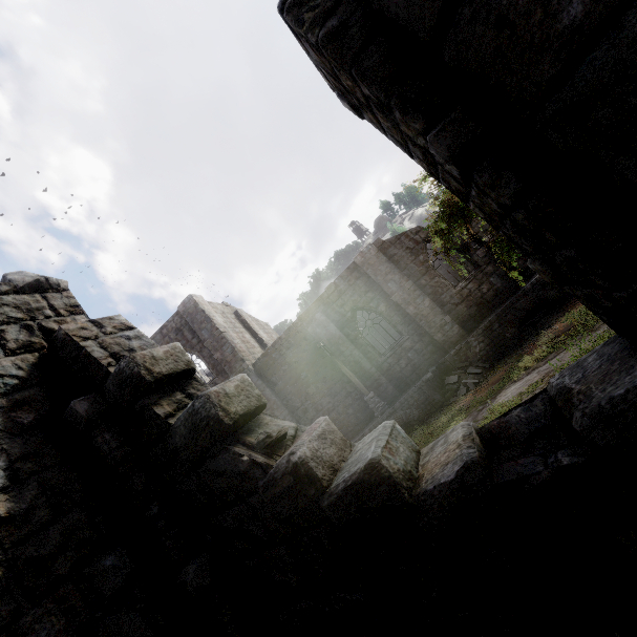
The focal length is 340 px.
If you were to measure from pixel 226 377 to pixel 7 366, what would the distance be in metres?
17.1

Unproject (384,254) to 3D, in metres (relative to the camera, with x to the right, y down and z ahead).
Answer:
(3.69, -3.56, 18.72)

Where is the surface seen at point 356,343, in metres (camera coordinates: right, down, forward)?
(2.11, 1.41, 18.82)

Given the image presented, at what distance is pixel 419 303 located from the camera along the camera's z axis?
1788cm

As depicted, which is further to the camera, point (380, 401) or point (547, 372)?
point (380, 401)

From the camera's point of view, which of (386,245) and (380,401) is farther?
(386,245)

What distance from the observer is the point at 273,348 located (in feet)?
64.8

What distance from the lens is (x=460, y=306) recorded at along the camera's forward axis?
1775 centimetres

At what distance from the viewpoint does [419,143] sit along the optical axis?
7.79ft

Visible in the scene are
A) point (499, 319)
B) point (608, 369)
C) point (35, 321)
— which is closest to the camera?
point (608, 369)

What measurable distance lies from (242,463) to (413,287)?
1623 centimetres

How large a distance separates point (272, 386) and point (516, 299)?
13384 millimetres

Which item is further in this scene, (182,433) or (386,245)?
(386,245)

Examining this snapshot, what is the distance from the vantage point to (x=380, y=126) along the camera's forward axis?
300cm

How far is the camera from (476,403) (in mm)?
12414

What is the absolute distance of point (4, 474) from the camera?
10.0 feet

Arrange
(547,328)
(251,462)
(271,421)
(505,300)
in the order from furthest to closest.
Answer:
(505,300) → (547,328) → (271,421) → (251,462)

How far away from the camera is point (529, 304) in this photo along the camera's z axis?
49.9 ft

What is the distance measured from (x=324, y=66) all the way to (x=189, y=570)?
4580 mm

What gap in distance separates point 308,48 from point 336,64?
48 cm

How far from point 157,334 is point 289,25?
72.2 feet

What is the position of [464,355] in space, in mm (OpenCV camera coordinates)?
(7034, 1775, 16364)

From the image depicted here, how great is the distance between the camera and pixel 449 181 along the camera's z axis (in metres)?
2.69
